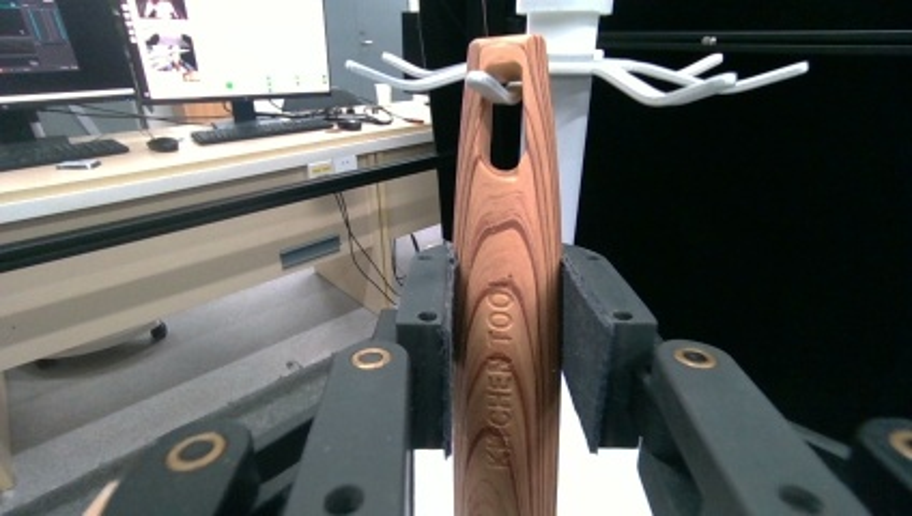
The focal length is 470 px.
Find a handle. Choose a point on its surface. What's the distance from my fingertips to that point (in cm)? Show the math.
Where the fingertips would meet: pixel (496, 289), depth ≈ 11.4 cm
Handle: pixel (508, 209), depth ≈ 9.6 cm
Forward = object depth − fingertip depth = 9.6 − 11.4 = -1.8 cm
Right of the fingertips ≈ 0.1 cm
Down from the fingertips ≈ -1.7 cm
Distance = √(forward² + right² + down²) = √((-1.8)² + 0.1² + (-1.7)²) = 2.5 cm
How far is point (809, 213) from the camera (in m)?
0.888
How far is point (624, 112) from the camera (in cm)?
112.1
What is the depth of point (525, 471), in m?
0.102
